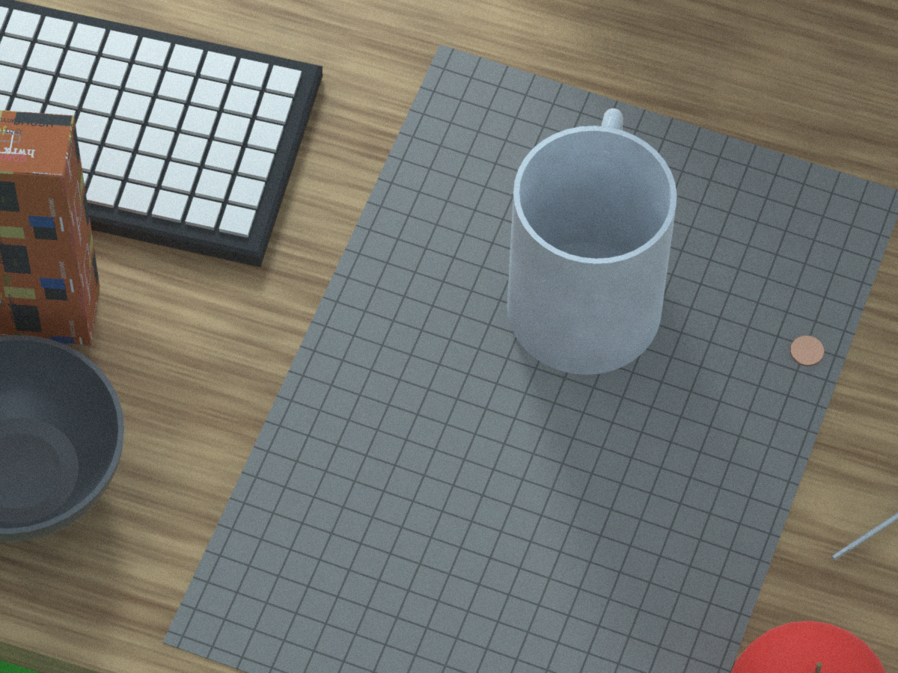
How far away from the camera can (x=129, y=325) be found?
179.6 cm

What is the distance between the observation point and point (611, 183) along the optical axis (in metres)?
1.76

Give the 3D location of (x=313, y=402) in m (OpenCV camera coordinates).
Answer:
(-0.072, 0.035, 1.773)

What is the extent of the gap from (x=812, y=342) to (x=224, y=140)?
1.119 feet

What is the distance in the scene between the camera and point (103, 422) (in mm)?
1739

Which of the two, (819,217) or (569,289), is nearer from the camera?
(569,289)

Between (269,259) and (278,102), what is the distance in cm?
9.3

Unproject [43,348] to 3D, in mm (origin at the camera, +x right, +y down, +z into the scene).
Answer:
(-212, 6, 1740)

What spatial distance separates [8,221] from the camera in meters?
1.69

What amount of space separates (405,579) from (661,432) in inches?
6.33

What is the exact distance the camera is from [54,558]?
5.661 ft

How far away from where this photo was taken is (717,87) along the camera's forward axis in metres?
1.88

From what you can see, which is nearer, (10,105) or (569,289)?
(569,289)

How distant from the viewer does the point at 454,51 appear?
1.89 meters

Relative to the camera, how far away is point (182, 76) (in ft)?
6.09

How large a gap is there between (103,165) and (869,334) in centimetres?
42.8
